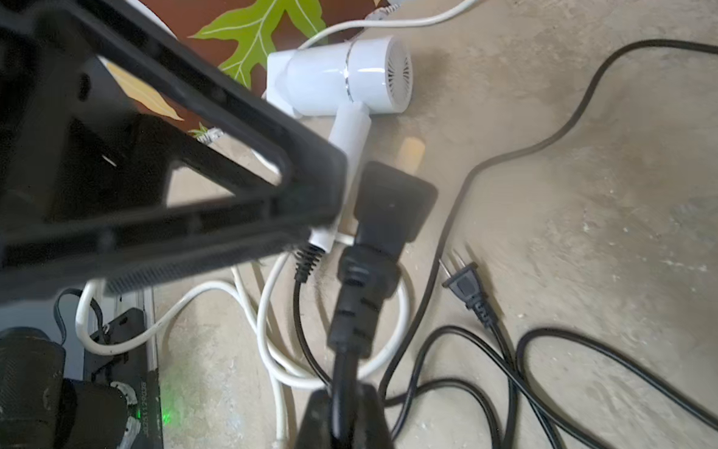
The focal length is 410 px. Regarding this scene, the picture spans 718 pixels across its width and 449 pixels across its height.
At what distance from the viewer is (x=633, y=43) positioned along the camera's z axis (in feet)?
1.09

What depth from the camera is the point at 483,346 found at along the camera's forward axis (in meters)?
0.28

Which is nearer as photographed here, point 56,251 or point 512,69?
point 56,251

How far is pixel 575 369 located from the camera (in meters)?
0.27

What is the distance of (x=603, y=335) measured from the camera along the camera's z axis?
0.27m

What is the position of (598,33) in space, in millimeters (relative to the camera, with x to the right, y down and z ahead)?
(205, -154, 351)

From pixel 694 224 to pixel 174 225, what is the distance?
315mm

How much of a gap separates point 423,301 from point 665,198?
17.3 cm

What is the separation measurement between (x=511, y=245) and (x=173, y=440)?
0.31 metres

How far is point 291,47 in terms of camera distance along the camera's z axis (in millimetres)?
512

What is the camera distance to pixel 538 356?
277mm

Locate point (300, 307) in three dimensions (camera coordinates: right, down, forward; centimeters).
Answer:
(-5.1, 6.4, 35.5)

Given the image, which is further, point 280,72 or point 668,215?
point 280,72

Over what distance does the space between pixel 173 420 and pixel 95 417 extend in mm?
60

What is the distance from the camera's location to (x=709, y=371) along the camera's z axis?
0.802 ft

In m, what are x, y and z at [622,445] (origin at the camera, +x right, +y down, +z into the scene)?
(0.143, 0.111, 0.247)

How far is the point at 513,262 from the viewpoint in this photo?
0.30 meters

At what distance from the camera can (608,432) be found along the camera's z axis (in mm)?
251

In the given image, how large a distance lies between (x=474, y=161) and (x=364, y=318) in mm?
286

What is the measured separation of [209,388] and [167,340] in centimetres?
7.5

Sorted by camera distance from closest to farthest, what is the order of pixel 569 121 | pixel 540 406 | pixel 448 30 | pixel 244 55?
pixel 540 406 → pixel 569 121 → pixel 448 30 → pixel 244 55

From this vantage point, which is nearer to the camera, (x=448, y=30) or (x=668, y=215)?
(x=668, y=215)

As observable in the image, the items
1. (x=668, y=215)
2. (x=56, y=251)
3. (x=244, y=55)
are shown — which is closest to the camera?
(x=56, y=251)
